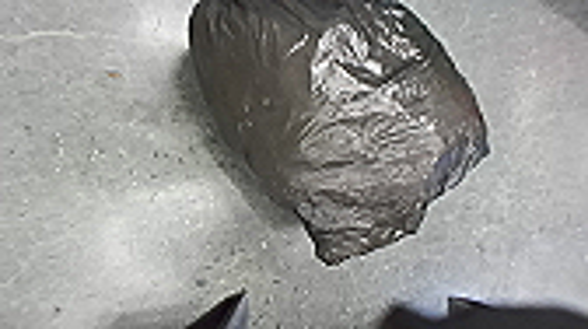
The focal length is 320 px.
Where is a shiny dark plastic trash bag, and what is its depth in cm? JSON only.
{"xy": [337, 92], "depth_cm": 29.7}
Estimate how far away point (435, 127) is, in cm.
31.8
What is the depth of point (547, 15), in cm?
82.7
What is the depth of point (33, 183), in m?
0.368
